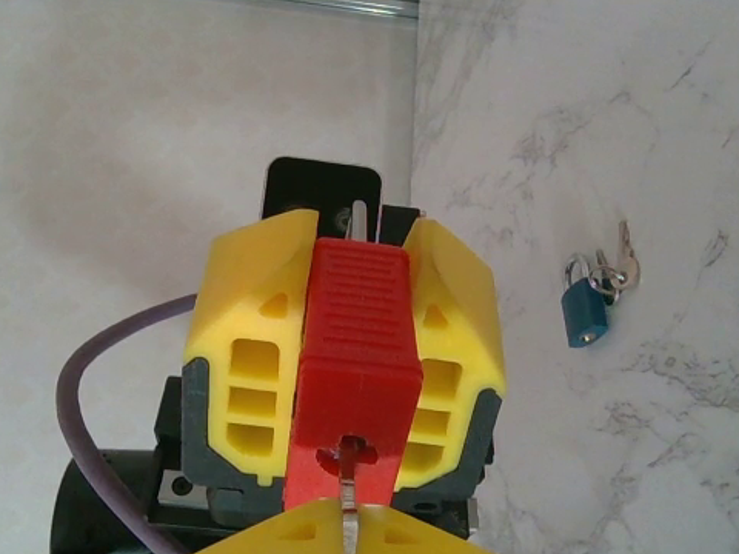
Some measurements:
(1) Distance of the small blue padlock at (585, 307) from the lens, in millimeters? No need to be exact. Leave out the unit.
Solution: 271
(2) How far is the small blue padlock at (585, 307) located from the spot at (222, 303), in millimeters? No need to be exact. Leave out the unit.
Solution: 194
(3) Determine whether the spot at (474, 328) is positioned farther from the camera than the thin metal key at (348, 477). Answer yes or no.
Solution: yes
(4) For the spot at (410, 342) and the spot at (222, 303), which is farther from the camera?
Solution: spot at (222, 303)
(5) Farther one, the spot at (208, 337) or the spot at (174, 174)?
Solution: spot at (174, 174)
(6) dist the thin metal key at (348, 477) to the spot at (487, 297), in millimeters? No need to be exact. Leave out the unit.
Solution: 55
